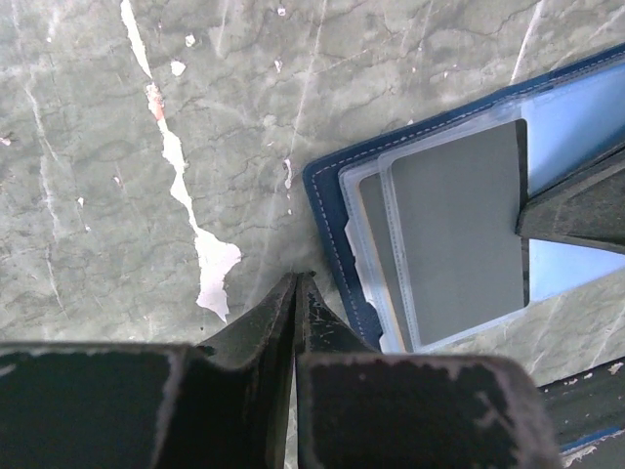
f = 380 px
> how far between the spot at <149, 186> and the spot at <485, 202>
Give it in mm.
125 mm
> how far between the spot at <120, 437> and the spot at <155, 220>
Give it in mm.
110 mm
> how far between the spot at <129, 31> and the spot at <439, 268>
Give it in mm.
138 mm
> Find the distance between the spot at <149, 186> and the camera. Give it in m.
0.125 m
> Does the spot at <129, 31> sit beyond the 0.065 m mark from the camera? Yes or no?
Yes
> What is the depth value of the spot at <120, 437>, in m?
0.030 m
